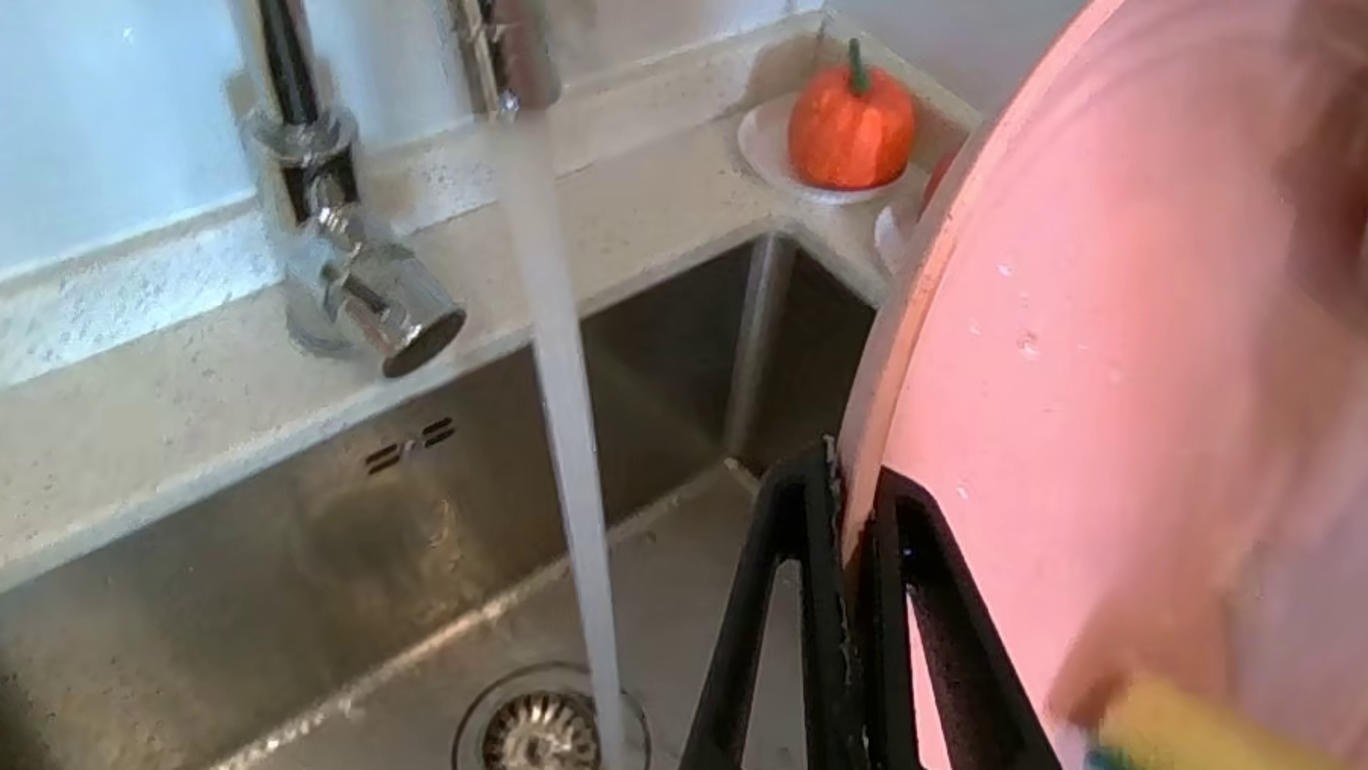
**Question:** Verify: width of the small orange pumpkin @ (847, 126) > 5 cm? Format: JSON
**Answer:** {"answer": true}

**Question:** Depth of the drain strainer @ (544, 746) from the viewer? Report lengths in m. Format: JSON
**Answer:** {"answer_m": 0.637}

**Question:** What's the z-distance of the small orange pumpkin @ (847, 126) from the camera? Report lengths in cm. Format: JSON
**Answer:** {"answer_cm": 57.4}

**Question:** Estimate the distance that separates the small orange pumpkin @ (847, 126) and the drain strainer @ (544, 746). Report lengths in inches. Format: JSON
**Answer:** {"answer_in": 16.5}

